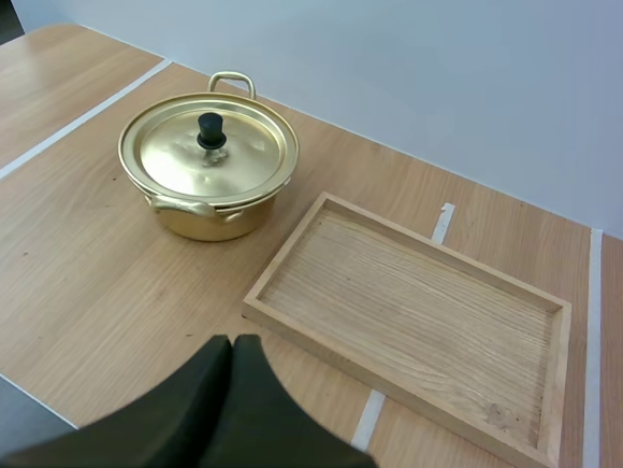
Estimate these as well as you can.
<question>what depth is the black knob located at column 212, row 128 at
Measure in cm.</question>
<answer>37.7cm</answer>
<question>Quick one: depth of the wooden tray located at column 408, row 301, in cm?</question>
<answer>38.5cm</answer>
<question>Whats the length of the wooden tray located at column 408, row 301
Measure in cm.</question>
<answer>26.0cm</answer>
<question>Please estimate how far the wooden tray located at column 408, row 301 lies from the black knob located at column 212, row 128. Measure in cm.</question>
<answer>24.0cm</answer>
